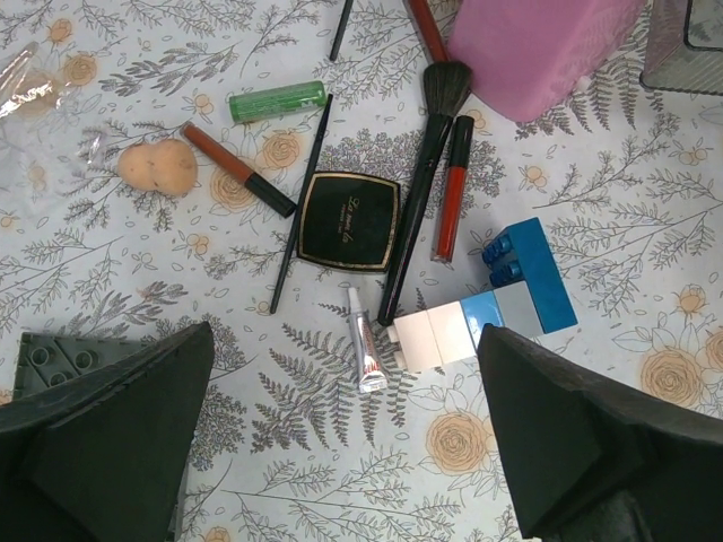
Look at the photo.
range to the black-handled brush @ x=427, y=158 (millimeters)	338
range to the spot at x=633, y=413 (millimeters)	79
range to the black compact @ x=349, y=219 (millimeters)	326
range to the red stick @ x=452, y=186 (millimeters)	336
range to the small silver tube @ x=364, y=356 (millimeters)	323
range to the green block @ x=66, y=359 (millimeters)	328
